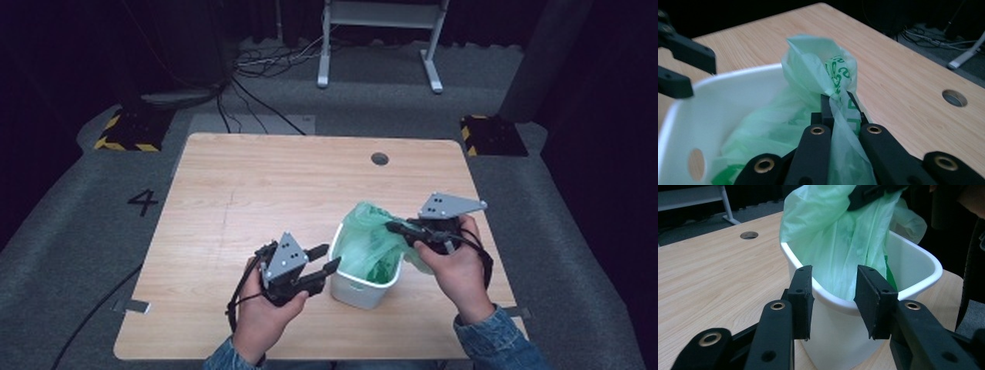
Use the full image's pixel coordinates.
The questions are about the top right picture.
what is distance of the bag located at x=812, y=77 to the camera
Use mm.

About 103 mm

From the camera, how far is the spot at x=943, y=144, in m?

About 0.284 m

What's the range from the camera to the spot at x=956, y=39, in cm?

About 174.1 cm

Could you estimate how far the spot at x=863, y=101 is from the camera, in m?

About 0.339 m

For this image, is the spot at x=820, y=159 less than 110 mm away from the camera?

Yes

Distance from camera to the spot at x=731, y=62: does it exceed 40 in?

No

